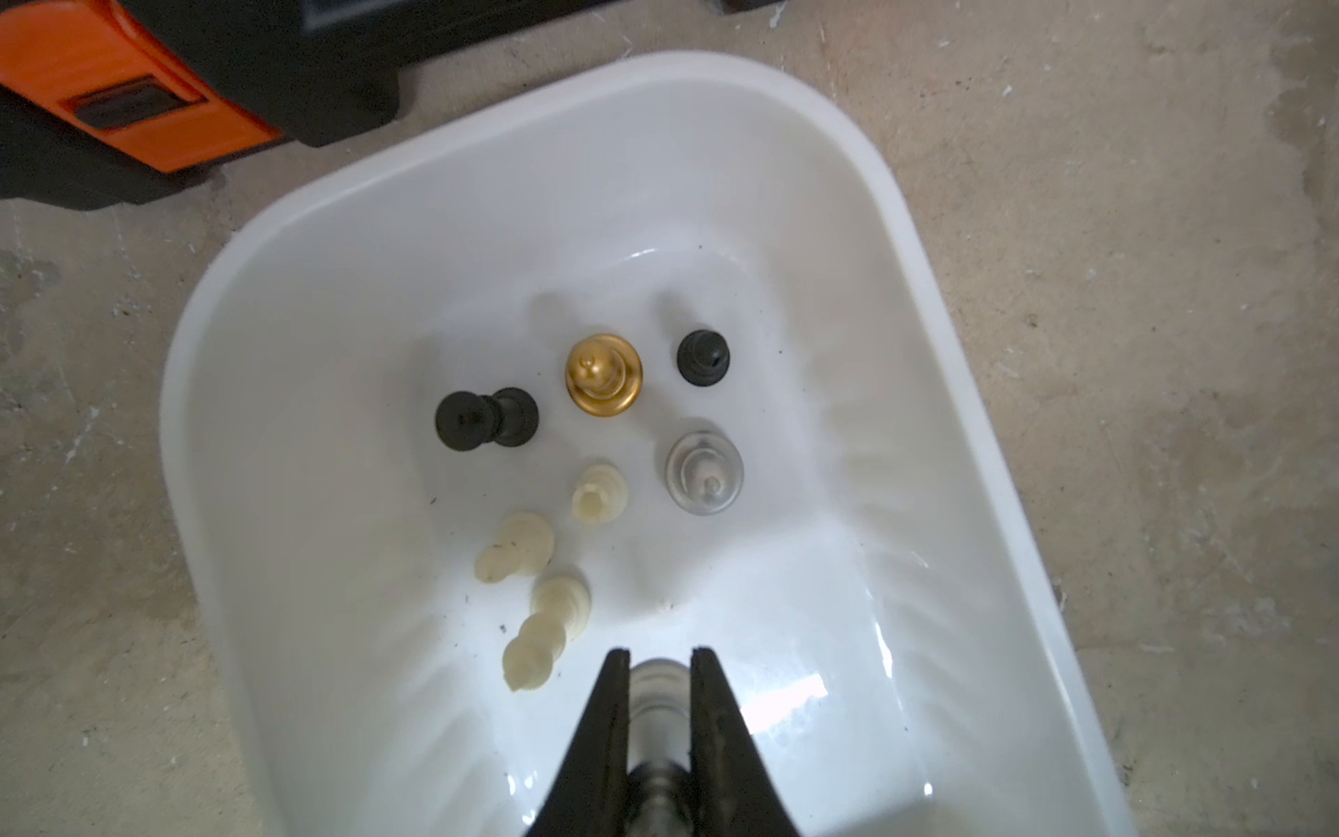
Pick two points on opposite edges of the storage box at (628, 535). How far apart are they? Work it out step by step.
Actual size ≈ 16.3 cm
Endpoints: (222, 678), (984, 410)
Apparent size = √((984 - 222)² + (678 - 410)²) = 808 px
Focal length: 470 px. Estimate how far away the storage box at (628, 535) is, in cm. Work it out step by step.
Depth = focal length × actual size / apparent size = 470 × 16.3 / 808 = 9.5 cm
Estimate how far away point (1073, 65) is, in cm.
16.4
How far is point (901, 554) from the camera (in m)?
0.138
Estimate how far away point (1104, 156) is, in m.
0.163
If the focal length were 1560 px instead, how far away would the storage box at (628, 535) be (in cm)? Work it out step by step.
Depth = focal length × actual size / apparent size = 1560 × 16.3 / 808 = 31.5 cm
